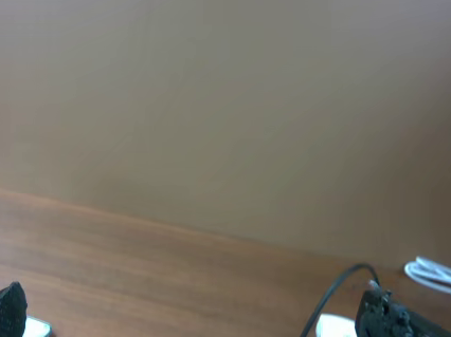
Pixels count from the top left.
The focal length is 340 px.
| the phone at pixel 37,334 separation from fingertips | 34.7 cm |
